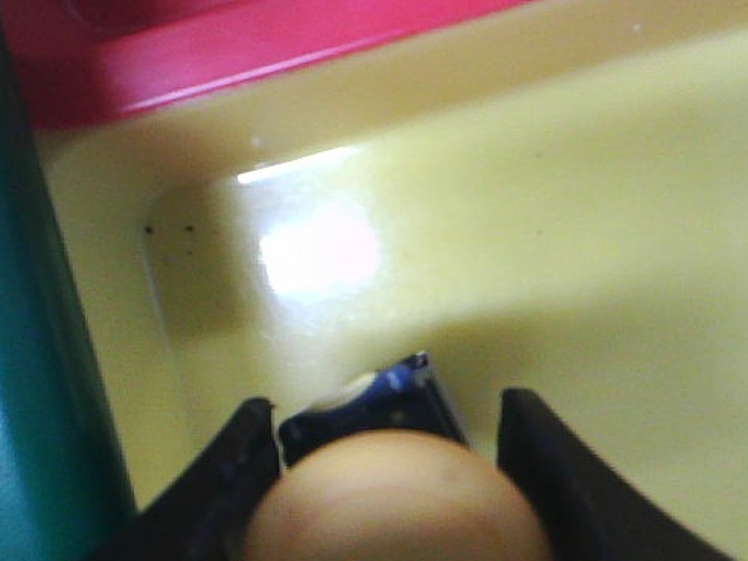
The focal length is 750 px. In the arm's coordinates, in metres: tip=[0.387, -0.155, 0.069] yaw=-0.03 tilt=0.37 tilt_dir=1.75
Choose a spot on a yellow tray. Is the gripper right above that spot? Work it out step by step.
Yellow tray: pixel (594, 194)
Spot straight below the gripper: (400, 455)
Offset right in the image: about 0.041 m
Offset up in the image: about 0.043 m
Image right, in the arm's axes = (cos(yaw), sin(yaw)) = (cos(-0.03), sin(-0.03)) = (1.000, -0.030)
Image up, in the arm's axes = (-sin(yaw), cos(yaw)) = (0.030, 1.000)
Move = offset right * image right + offset up * image up = 0.041 * (1.000, -0.030) + 0.043 * (0.030, 1.000) = (0.042, 0.042) m
Goal = tip + move = (0.387, -0.155) + (0.042, 0.042) = (0.429, -0.113) m
Length of the move = sqrt(0.042^2 + 0.042^2) = 0.059 m
Lined up (within 0.02 m)? 0.059 >= 0.02, so no
